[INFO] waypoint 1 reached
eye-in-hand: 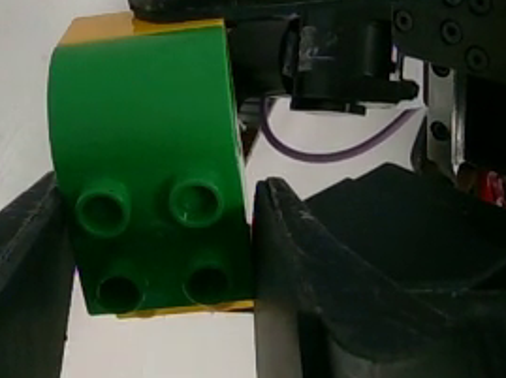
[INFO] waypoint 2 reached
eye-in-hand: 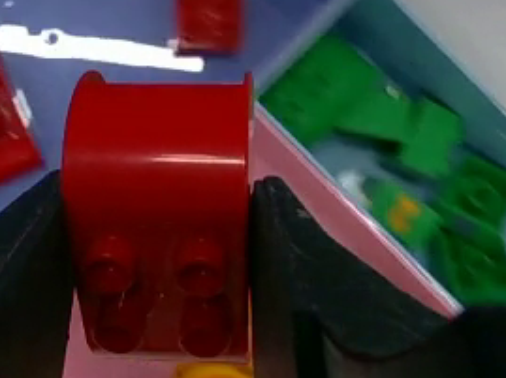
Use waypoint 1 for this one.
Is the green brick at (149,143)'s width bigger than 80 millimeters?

nope

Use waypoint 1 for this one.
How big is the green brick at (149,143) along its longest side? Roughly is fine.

about 56 millimeters

